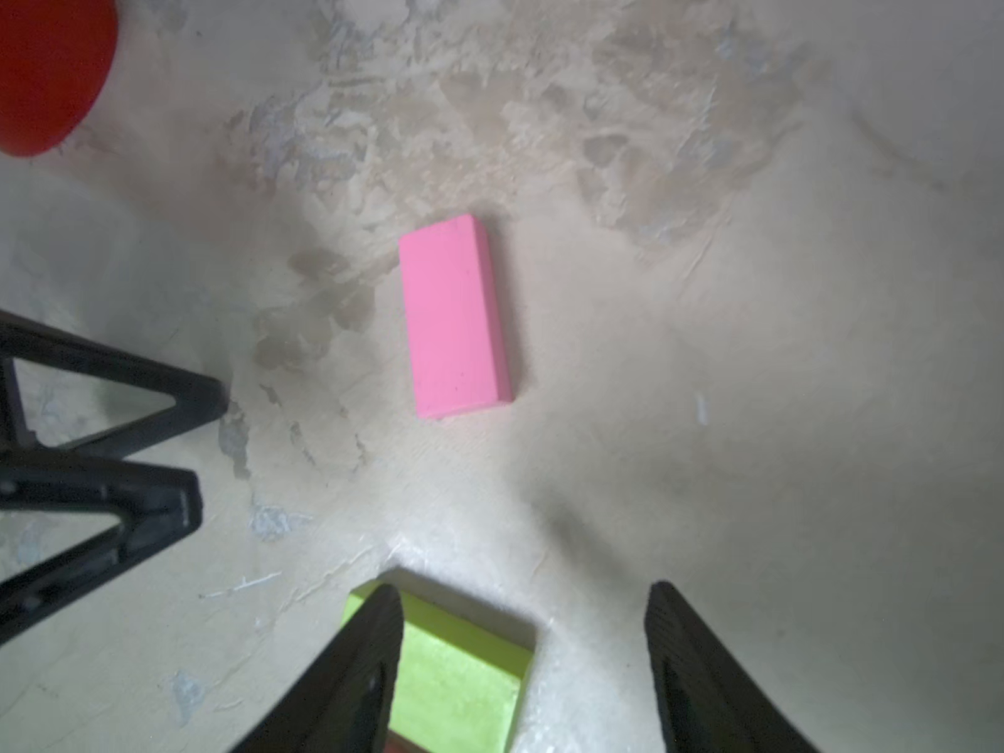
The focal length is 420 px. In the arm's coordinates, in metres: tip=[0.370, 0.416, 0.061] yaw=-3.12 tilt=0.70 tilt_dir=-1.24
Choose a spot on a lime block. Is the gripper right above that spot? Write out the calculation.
Lime block: pixel (457, 677)
Spot straight below the gripper: (558, 571)
Offset right in the image: about -0.028 m
Offset up in the image: about -0.026 m
Image right, in the arm's axes = (cos(yaw), sin(yaw)) = (cos(-3.12), sin(-3.12)) = (-1.000, -0.022)
Image up, in the arm's axes = (-sin(yaw), cos(yaw)) = (0.022, -1.000)
Move = offset right * image right + offset up * image up = -0.028 * (-1.000, -0.022) + (-0.026) * (0.022, -1.000) = (0.027, 0.027) m
New position = tip + move = (0.370, 0.416) + (0.027, 0.027) = (0.397, 0.443) m
Length of the move = sqrt(0.027^2 + 0.027^2) = 0.038 m
Lined up (within 0.02 m)? 0.038 >= 0.02, so no
